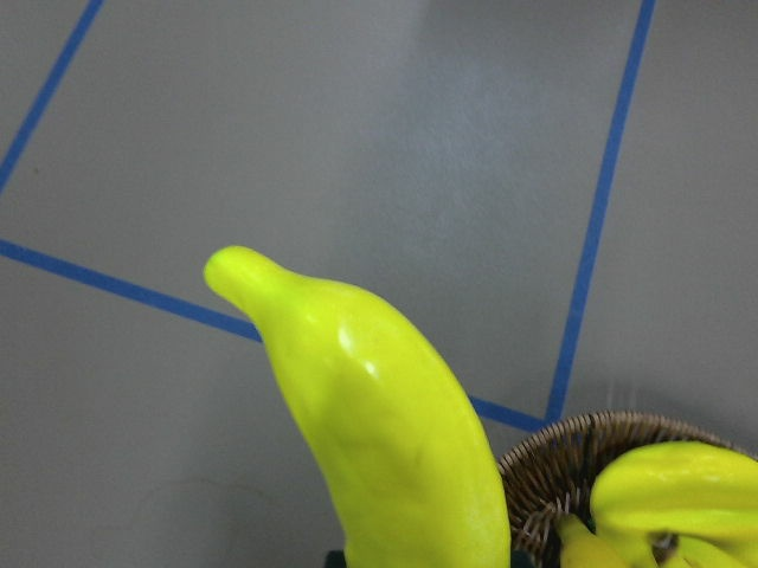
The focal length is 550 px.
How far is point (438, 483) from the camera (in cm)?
11.3
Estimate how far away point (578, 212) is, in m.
0.395
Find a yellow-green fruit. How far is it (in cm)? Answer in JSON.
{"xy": [391, 426], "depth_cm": 11.3}
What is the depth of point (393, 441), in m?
0.113
